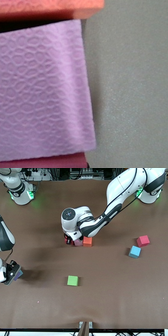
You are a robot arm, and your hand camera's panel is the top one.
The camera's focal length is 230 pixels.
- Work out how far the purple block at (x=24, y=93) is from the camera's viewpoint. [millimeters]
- 100 millimeters
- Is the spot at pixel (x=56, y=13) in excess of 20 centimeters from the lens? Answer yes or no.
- No
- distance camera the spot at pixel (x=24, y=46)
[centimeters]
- 9.5 centimeters
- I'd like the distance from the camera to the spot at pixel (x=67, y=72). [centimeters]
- 10.0 centimeters
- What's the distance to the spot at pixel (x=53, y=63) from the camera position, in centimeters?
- 9.8 centimeters
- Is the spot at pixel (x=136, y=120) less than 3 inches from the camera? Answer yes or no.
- No
